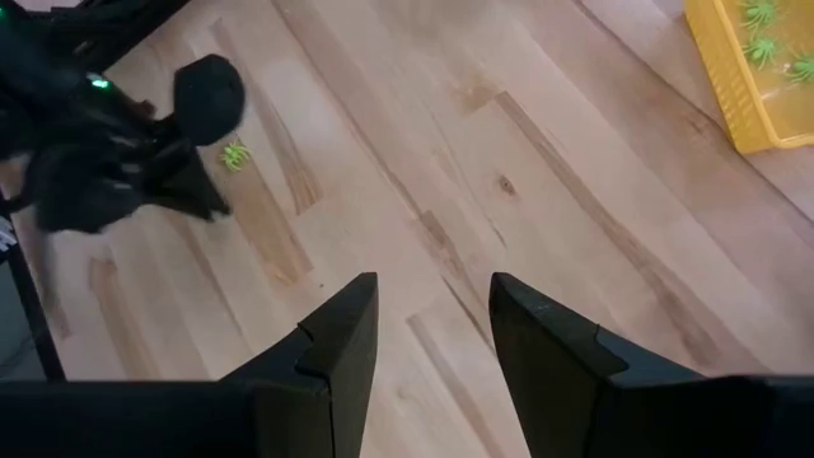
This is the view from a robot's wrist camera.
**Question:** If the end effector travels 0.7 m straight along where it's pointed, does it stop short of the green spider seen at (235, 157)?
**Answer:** No.

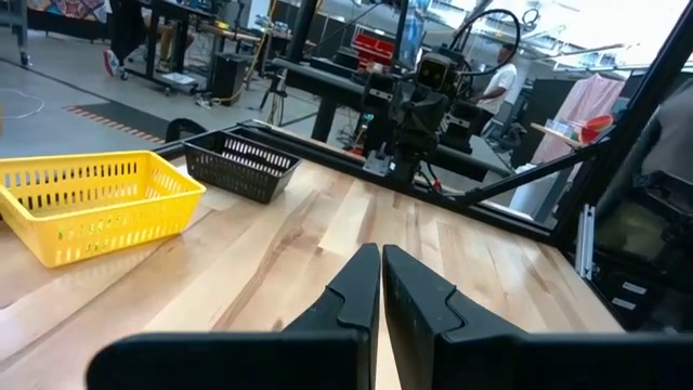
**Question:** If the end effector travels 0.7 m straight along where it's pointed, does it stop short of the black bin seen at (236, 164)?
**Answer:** No.

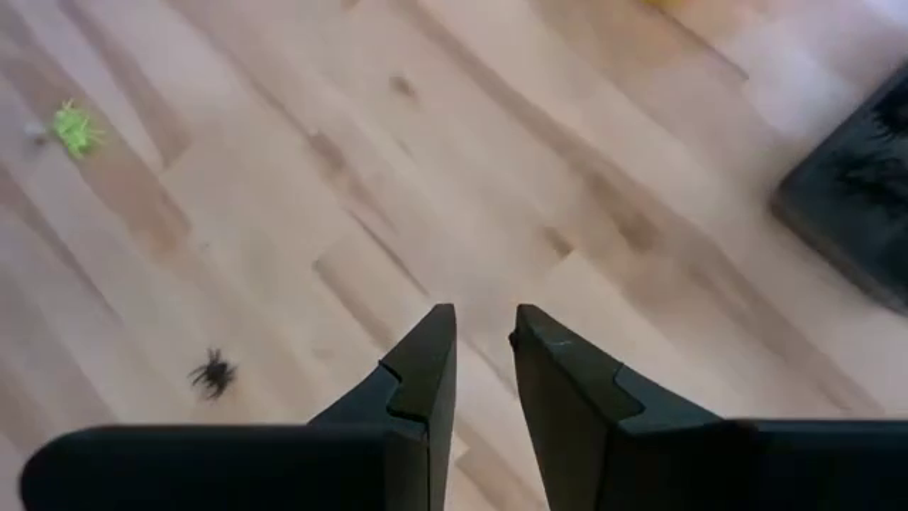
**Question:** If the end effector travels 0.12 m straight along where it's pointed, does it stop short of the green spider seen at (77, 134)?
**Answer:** Yes.

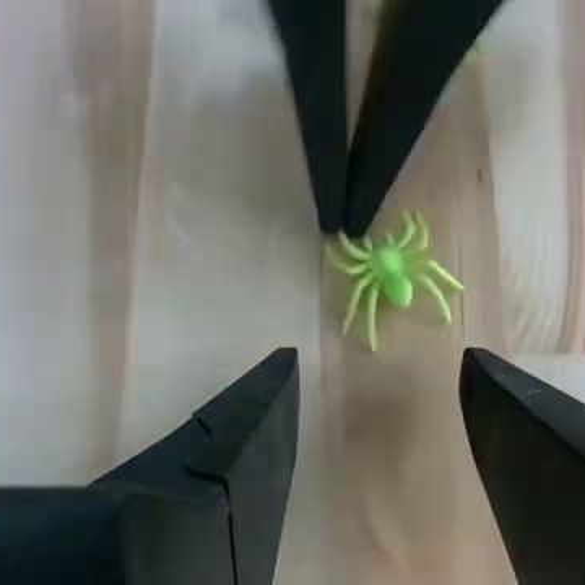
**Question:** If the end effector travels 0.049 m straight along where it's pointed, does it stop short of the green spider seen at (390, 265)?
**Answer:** No.

